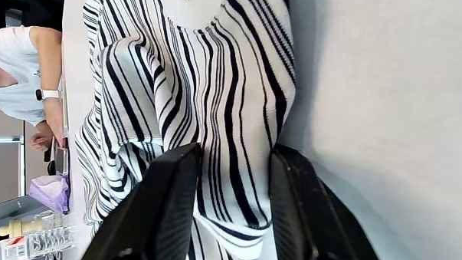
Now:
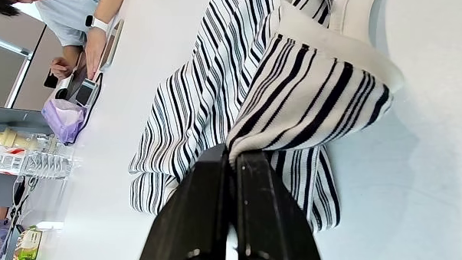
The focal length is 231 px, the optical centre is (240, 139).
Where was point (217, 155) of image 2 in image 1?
on the gripper
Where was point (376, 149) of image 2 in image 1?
hidden
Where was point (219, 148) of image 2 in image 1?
on the gripper
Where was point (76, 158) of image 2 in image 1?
[71, 225]
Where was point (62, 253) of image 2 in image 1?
out of view
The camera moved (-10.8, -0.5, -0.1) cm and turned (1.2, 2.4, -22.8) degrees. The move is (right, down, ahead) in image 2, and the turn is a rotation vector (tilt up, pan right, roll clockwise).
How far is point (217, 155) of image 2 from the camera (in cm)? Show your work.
In image 1: it moves with the camera, so can't triangulate
Depth by eye ≈ 8.2 cm
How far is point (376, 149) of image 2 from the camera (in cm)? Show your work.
In image 1: hidden, so can't triangulate
Depth by eye ≈ 13.1 cm
